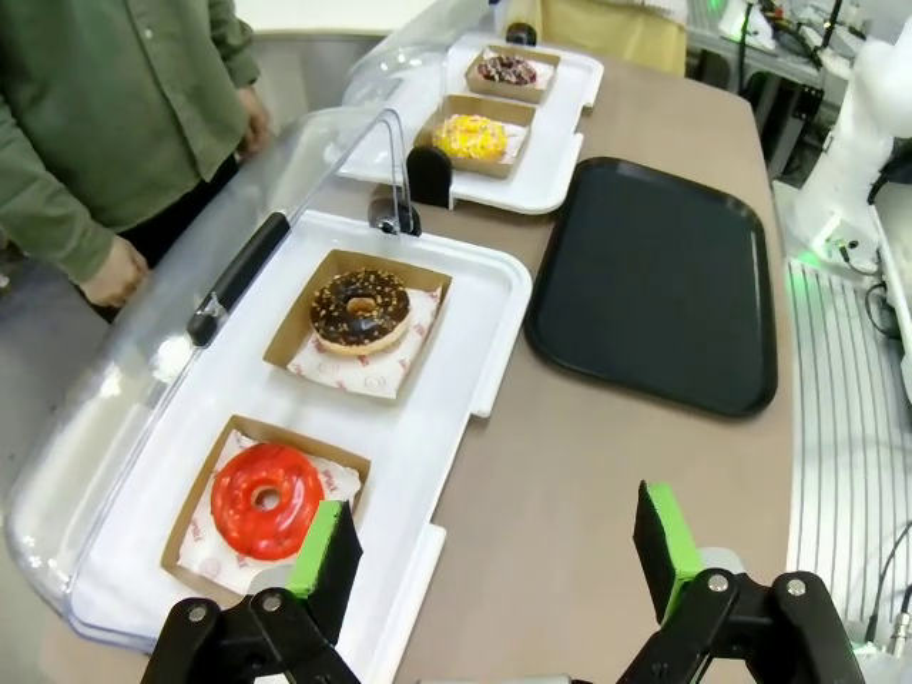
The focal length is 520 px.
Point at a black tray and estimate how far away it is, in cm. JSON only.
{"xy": [653, 299], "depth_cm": 51.4}
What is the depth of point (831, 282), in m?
0.723
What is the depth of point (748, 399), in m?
0.449
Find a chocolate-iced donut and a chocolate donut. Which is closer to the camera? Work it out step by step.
Chocolate-iced donut: at (359, 312), depth ≈ 45.1 cm
Chocolate donut: at (502, 67), depth ≈ 72.5 cm
Compare the depths: 45.1 < 72.5
Closer: chocolate-iced donut
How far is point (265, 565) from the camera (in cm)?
35.5
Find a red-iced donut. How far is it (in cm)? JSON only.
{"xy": [264, 473], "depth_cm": 36.3}
